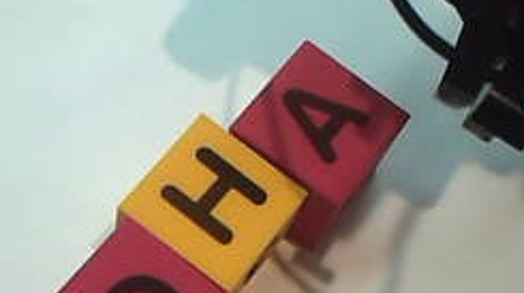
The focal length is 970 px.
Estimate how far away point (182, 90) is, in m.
0.42
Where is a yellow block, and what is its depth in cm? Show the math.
Position in the image: (212, 197)
Opposite edges: (159, 160), (272, 245)
Apparent span = sqrt((272 - 159)^2 + (245 - 160)^2) = 141 px
Real span ≈ 5.2 cm
Depth = focal length * real span / apparent span = 970 * 5.2 / 141 = 35.8 cm
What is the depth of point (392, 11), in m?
0.46
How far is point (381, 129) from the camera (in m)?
0.38
